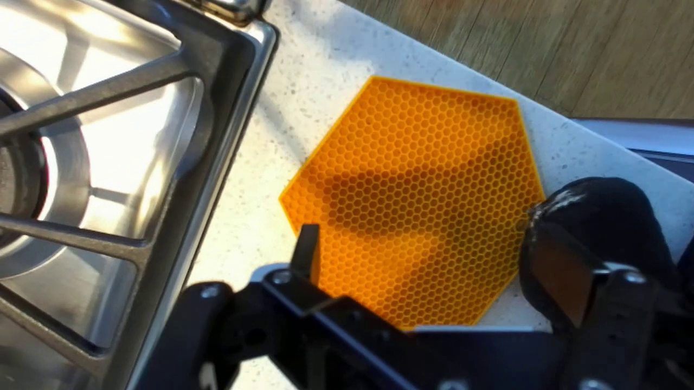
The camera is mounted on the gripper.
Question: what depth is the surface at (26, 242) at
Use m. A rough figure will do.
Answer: 0.26 m from the camera.

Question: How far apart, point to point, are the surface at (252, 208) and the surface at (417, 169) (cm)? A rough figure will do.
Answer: Straight line: 11 cm.

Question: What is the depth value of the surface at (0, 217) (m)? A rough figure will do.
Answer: The depth is 0.20 m.

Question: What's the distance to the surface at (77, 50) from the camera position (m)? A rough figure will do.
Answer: The camera is 0.24 m from the surface at (77, 50).

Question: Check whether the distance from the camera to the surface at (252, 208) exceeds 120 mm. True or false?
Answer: True

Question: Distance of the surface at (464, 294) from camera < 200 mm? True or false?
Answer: False

